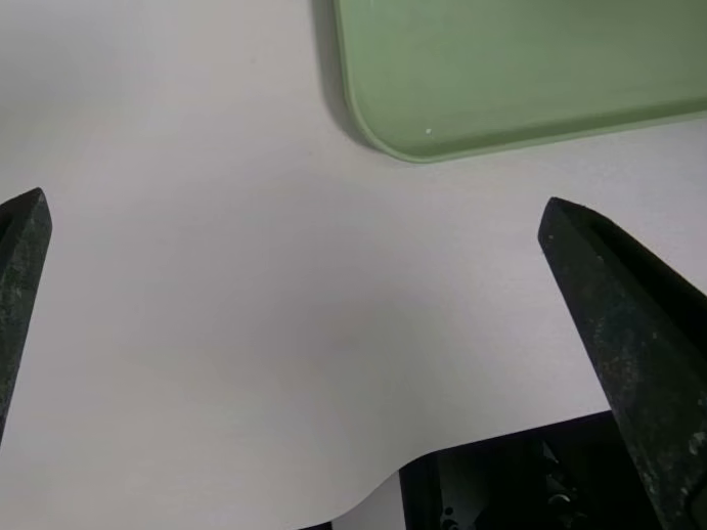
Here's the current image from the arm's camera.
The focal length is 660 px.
- the surface at (521, 136) depth from viewpoint (inches): 12.3
- the surface at (704, 302) camera distance (inches): 4.0
- farther from camera (the surface at (458, 467) vs the surface at (203, 473)): surface at (458, 467)
- the surface at (161, 367) camera depth (inches): 11.2
- the surface at (333, 93) camera depth (inches): 11.2
- camera range to the surface at (205, 404) (inches): 11.6
